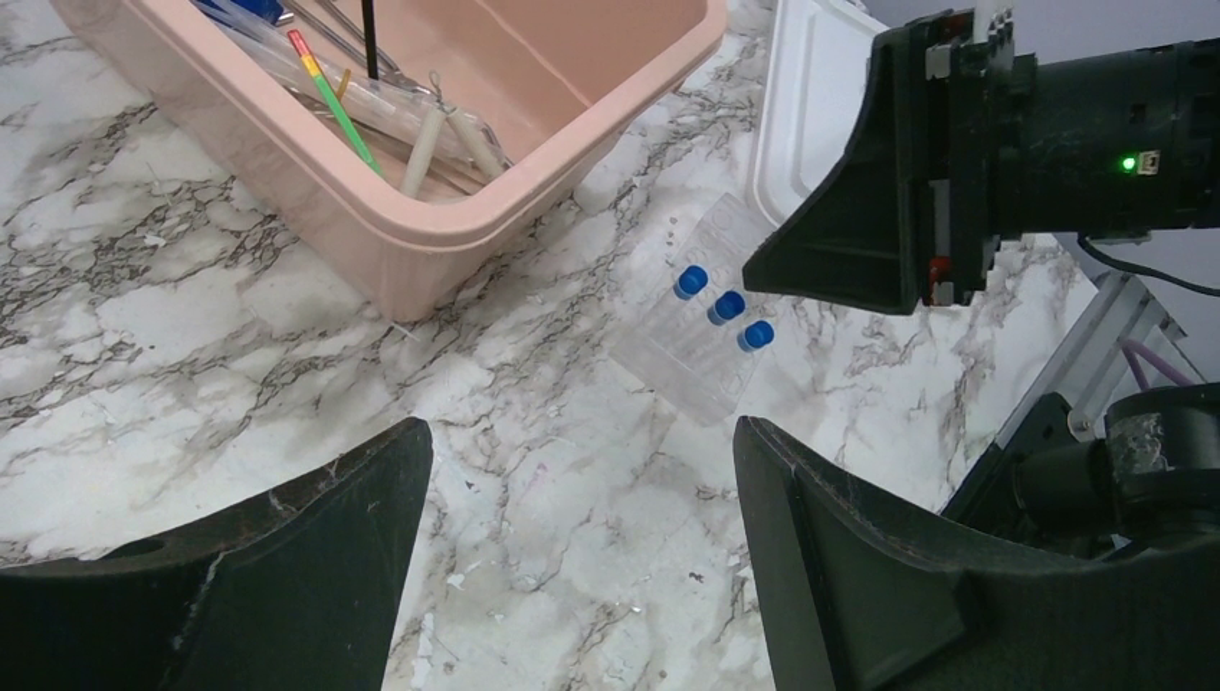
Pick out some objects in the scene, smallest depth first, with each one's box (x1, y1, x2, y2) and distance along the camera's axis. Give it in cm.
- blue cap: [675, 265, 709, 299]; 30.7 cm
- blue cap: [738, 321, 775, 351]; 31.3 cm
- white plastic tube: [400, 107, 446, 199]; 33.5 cm
- white plastic tube: [447, 108, 504, 180]; 35.6 cm
- pink plastic bin: [52, 0, 725, 321]; 38.0 cm

